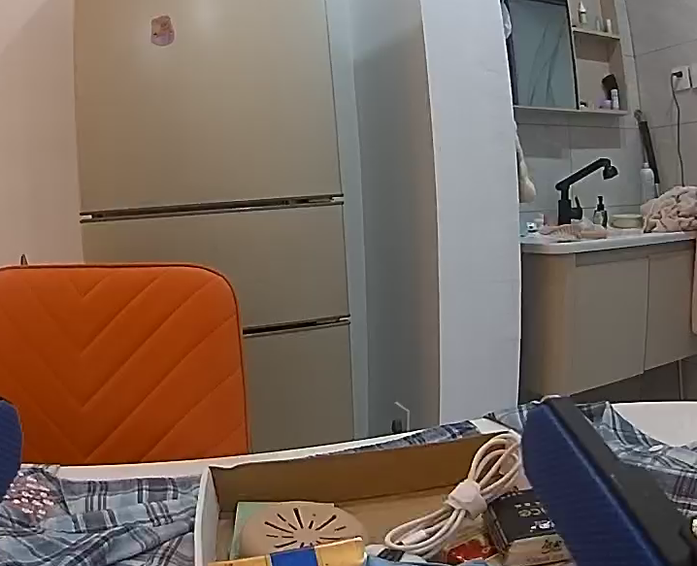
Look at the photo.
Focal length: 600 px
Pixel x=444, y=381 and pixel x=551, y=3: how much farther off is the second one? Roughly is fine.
Approximately 484 mm.
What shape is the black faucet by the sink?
The black faucet is an angled arm that rises from an upright base and bends at the end.
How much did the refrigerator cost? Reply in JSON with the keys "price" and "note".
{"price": null, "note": "The photo can't show what the refrigerator cost."}
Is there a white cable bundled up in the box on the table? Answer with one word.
Yes
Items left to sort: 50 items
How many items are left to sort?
There are 50 items left to sort.
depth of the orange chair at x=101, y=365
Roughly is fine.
Approximately 585 mm.
